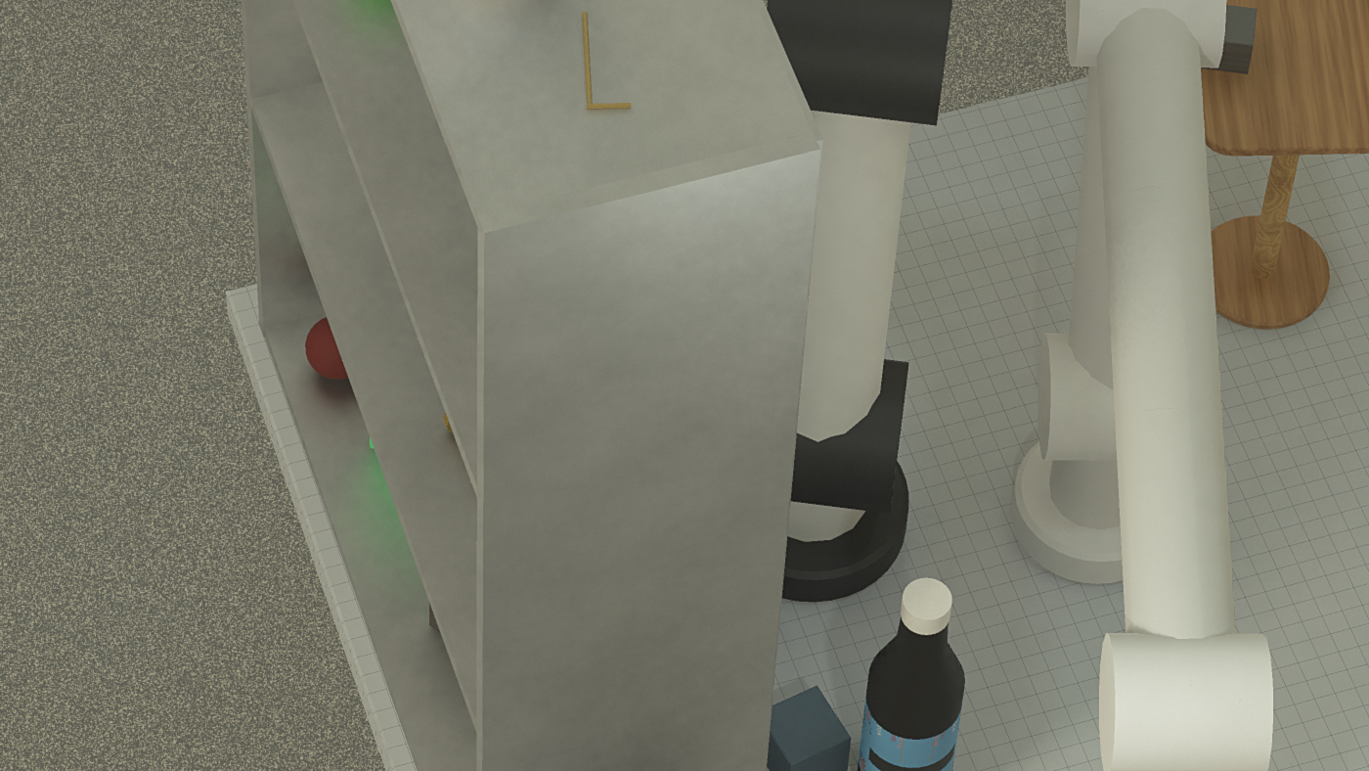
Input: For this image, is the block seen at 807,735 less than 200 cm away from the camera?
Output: No
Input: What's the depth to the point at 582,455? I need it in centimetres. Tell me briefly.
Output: Looks like 292 cm.
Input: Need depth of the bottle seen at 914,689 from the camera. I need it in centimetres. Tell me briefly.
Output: Its depth is about 329 cm.
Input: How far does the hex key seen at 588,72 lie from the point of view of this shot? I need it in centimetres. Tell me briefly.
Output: 278 cm from the camera.
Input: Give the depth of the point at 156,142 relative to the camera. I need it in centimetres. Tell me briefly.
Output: Close to 487 cm.
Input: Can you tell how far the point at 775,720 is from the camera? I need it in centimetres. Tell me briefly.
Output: About 341 cm from the camera.
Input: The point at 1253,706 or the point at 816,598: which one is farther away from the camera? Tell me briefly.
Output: The farther one is the point at 816,598.
